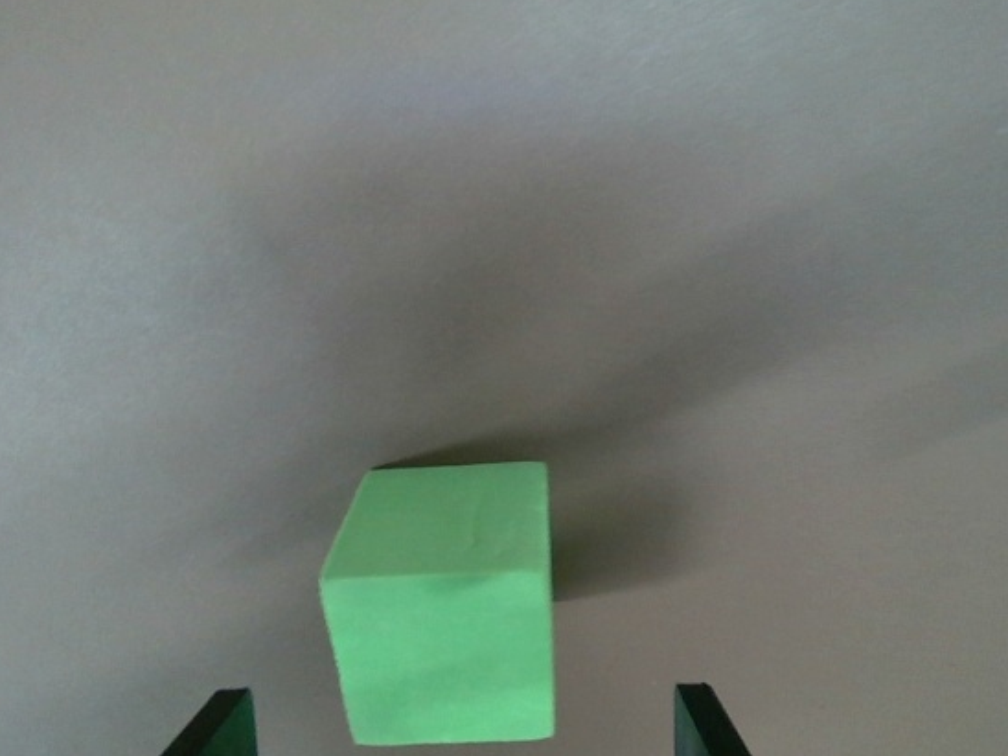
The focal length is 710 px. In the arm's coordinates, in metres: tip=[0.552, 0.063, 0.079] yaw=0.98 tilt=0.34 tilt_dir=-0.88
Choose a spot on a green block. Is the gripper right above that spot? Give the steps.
Green block: at (446, 598)
Spot straight below the gripper: (480, 628)
Error right in the picture ≈ -0.009 m
Error up in the picture ≈ 0.010 m
Picture right, in the arm's axes = (cos(yaw), sin(yaw)) = (cos(0.98), sin(0.98)) = (0.557, 0.830)
Picture up, in the arm's axes = (-sin(yaw), cos(yaw)) = (-0.830, 0.557)
Move = error right * picture right + error up * picture up = -0.009 * (0.557, 0.830) + 0.010 * (-0.830, 0.557) = (-0.013, -0.002) m
Target = tip + move = (0.552, 0.063) + (-0.013, -0.002) = (0.539, 0.061) m
Distance to move = sqrt((-0.013)^2 + (-0.002)^2) = 0.013 m
Lined up (within 0.02 m)? 0.013 < 0.02, so yes
